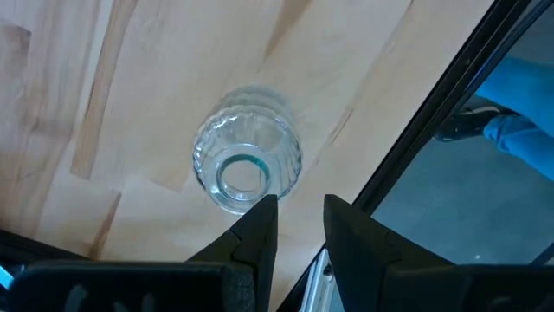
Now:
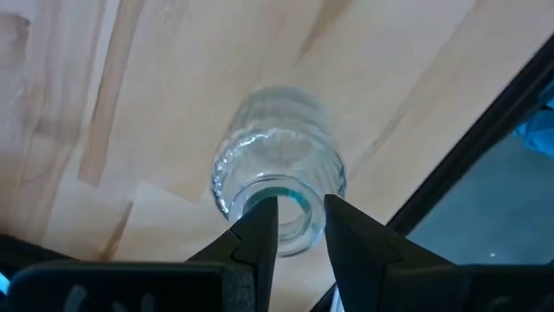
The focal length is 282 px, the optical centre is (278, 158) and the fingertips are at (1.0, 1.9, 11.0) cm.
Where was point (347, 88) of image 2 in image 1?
[304, 87]
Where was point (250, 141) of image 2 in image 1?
[222, 124]
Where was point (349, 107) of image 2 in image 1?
[306, 104]
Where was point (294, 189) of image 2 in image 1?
[258, 157]
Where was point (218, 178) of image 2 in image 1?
[198, 157]
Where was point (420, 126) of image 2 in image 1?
[368, 119]
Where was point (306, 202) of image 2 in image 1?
[267, 168]
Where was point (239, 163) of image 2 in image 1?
[214, 142]
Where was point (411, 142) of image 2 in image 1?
[361, 134]
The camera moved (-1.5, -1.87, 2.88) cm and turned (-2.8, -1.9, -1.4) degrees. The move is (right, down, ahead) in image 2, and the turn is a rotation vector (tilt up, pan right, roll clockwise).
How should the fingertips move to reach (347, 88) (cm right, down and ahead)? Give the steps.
In image 1: (304, 87)
Lens distortion: small
Without the rotation = (304, 87) rotated by (2.8, 1.9, 1.4) degrees = (316, 73)
Parallax in x = 316 - 347 = -31 px
Pixels from centre = 316 - 278 = 38 px
Depth = (focal length · move right - pixels from centre · move ahead) / parallax = (282 · (-1.5) - 38 · 2.88) / (-31) = (-423 - 109.44) / (-31) = -532.44 / (-31) = 17.2 cm
Right of the camera = (x - centre x) · depth / focal length = (347 - 278) · 17.2 / 282 = 4.2 cm
Down from the camera = (y - centre y) · depth / focal length = (88 - 158) · 17.2 / 282 = -4.3 cm
From the fingertips = (right, down, depth) - fingertips = (4.2, -4.3, 17.2) - (1.0, 1.9, 11.0) = (3.2, -6.2, 6.2) cm
Would the fingertips close on that exact spot? no
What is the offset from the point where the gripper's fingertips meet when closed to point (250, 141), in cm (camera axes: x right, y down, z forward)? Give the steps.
In image 1: (222, 124)
Lens distortion: small
Without the rotation = (222, 124) rotated by (2.8, 1.9, 1.4) degrees = (232, 109)
Parallax in y = 109 - 141 = -32 px
Pixels from centre = 109 - 158 = -49 px
Depth = (focal length · move down - pixels from centre · move ahead) / parallax = (282 · (-1.87) - (-49) · 2.88) / (-32) = (-527.34 - (-141.12)) / (-32) = -386.22 / (-32) = 12.1 cm
Right of the camera = (x - centre x) · depth / focal length = (250 - 278) · 12.1 / 282 = -1.2 cm
Down from the camera = (y - centre y) · depth / focal length = (141 - 158) · 12.1 / 282 = -0.7 cm
From the fingertips = (right, down, depth) - fingertips = (-1.2, -0.7, 12.1) - (1.0, 1.9, 11.0) = (-2.2, -2.6, 1.1) cm
Would the fingertips close on that exact spot? no
